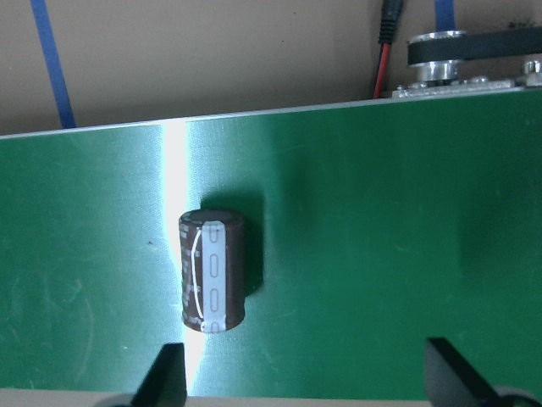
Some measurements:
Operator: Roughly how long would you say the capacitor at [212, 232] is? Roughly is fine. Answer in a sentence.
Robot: The object referred to as the capacitor at [212, 232] is roughly 0.06 metres long.
